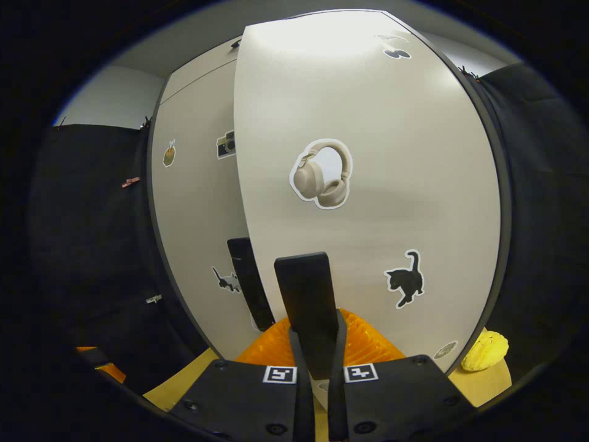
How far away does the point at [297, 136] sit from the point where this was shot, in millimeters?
116 mm

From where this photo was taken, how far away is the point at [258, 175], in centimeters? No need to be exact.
12 cm

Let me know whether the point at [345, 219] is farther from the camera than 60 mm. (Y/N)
Y

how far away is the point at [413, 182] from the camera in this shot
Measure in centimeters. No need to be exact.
11 cm

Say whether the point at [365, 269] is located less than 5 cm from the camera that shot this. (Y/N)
N

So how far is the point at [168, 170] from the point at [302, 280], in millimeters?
290 mm

